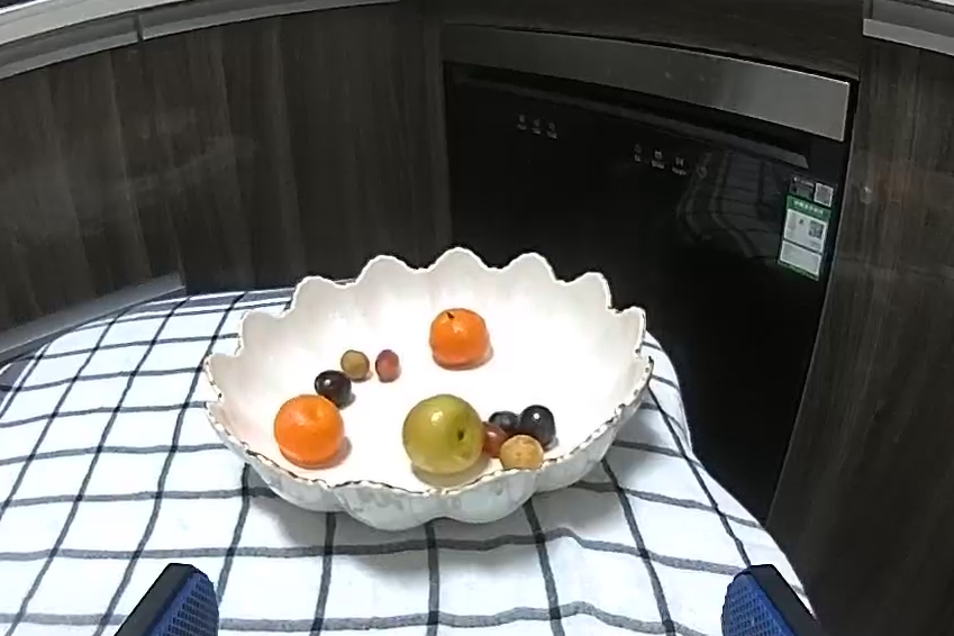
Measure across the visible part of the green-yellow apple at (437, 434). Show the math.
Actual span ~ 4.6 cm
Edges: (402, 434), (481, 434)
Span in pixels = 481 - 402 = 79 px
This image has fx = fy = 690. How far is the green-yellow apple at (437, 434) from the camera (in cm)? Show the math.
Depth = focal length * actual span / span in pixels = 690 * 4.6 / 79 = 40.2 cm
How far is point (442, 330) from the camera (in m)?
0.514
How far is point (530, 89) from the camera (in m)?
0.771
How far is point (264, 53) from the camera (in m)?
0.786
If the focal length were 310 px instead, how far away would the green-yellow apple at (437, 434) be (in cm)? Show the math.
Depth = focal length * actual span / span in pixels = 310 * 4.6 / 79 = 18.1 cm
